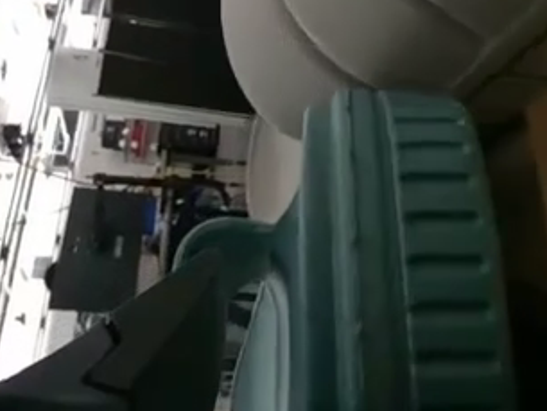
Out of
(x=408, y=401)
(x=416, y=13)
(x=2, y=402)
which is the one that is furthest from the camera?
(x=416, y=13)

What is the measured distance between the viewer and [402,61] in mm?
108

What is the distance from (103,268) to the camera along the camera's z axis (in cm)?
307.2

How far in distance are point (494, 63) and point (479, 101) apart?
1.0cm

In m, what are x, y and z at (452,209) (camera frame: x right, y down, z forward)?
(0.023, 0.000, 0.074)

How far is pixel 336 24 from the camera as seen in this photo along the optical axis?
113 millimetres

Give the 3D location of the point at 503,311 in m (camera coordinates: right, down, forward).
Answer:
(0.027, 0.013, 0.069)

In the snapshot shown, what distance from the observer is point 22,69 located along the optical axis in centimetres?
454.6

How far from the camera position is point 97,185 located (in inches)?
125.10

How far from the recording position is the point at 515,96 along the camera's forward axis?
110 mm

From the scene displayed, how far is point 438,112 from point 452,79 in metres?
0.03

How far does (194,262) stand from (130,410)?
42 millimetres

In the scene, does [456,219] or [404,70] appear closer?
[456,219]

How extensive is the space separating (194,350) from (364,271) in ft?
0.09

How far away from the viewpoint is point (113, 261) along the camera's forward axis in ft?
10.16

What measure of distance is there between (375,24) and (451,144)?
38 mm

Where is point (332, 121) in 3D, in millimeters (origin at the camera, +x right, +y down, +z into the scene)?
(9, -12, 84)

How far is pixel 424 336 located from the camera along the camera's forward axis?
6.8 centimetres

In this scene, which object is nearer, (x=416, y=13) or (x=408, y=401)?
(x=408, y=401)

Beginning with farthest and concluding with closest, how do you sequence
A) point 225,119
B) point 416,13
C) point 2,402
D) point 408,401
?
point 225,119
point 416,13
point 408,401
point 2,402

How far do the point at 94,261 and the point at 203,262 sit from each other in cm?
312.6

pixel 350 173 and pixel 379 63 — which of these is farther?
pixel 379 63

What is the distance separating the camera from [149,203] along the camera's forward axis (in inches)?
127.19
